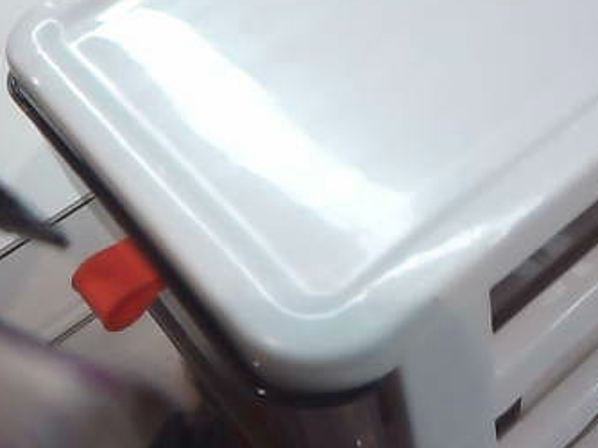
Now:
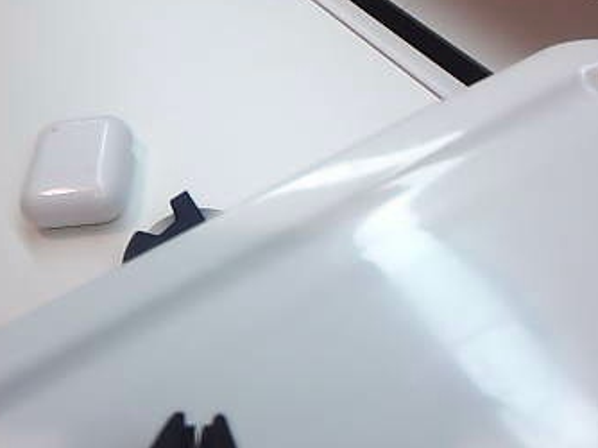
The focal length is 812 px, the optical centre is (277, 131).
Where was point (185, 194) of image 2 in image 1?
hidden
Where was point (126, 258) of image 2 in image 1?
hidden
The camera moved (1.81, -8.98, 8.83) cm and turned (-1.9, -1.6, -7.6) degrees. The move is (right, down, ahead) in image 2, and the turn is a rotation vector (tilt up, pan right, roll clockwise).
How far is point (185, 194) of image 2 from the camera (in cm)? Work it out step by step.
Same point in image 1: hidden, so can't triangulate
Depth by eye ~ 33.4 cm
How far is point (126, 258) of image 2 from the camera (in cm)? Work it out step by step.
Same point in image 1: hidden, so can't triangulate
Depth by eye ~ 32.5 cm
